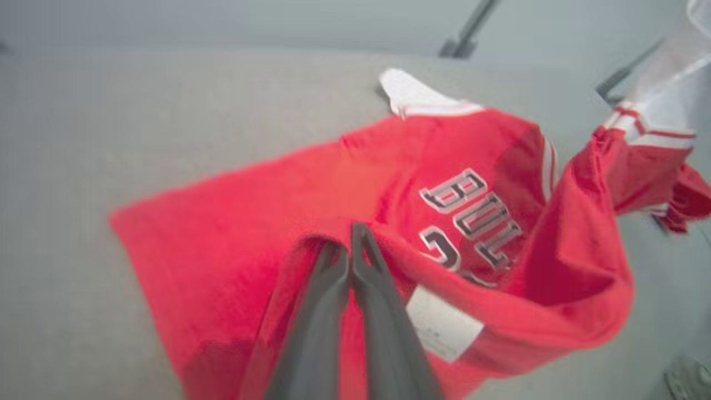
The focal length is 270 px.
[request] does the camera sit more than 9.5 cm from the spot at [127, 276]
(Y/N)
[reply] Y
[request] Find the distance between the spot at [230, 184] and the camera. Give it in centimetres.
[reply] Around 20.5 cm
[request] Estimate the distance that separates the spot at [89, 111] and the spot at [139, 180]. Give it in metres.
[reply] Around 0.073 m
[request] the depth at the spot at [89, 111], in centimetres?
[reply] Around 19.3 cm
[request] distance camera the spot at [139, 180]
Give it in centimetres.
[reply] Around 18.3 cm
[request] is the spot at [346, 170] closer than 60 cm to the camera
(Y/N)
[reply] Y
